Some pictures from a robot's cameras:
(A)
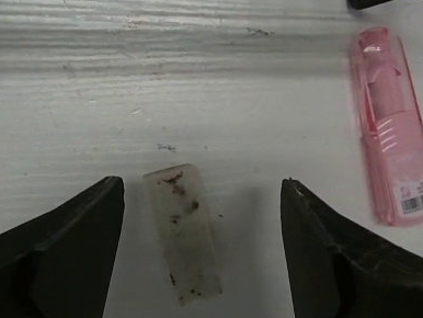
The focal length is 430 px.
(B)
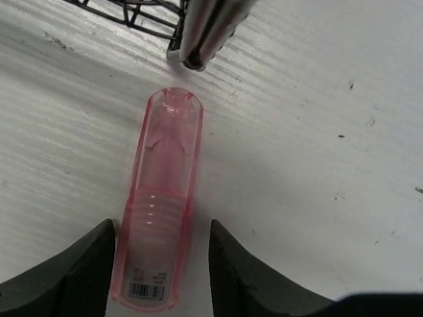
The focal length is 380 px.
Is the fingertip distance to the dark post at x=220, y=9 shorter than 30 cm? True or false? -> true
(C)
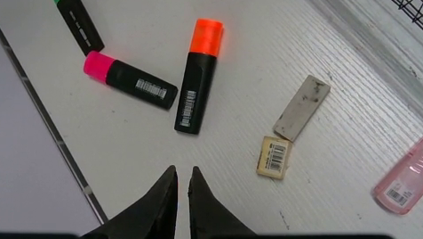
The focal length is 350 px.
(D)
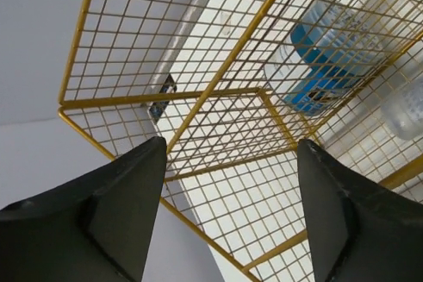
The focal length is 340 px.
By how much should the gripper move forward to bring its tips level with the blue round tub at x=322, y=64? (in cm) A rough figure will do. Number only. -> 9
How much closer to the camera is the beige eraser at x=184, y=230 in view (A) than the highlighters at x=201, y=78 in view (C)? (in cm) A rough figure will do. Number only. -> 14
